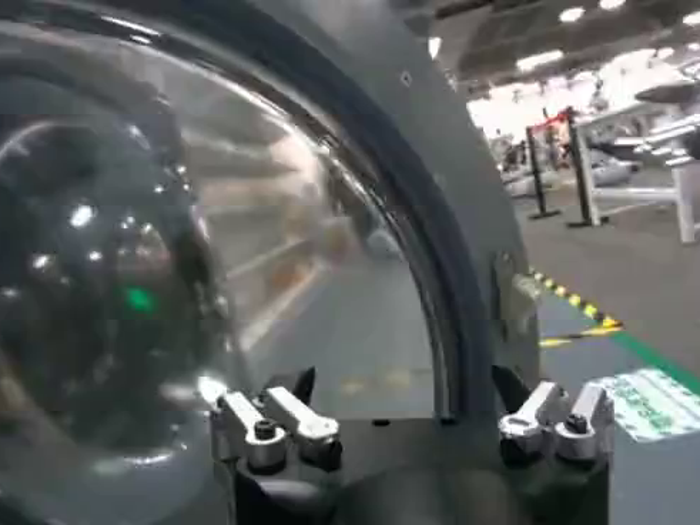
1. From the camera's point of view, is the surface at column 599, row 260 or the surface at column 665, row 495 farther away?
I think the surface at column 599, row 260.
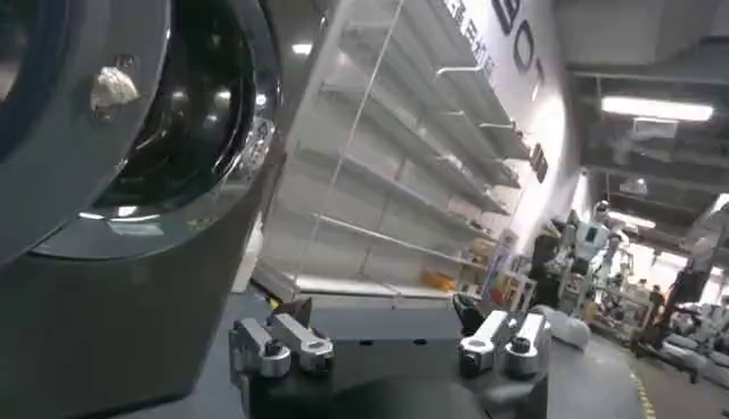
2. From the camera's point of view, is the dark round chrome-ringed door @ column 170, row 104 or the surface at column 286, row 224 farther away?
I think the surface at column 286, row 224.
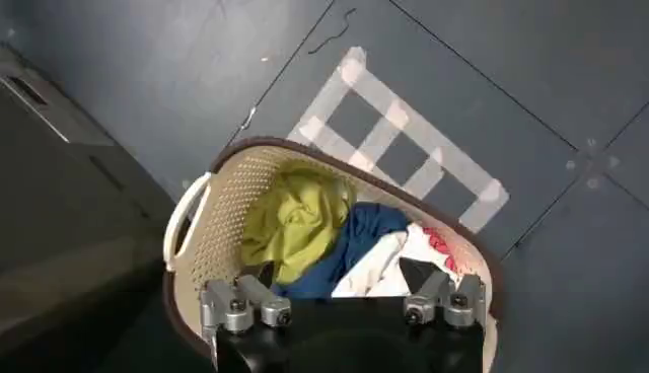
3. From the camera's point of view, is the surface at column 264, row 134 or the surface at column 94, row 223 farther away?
I think the surface at column 264, row 134.
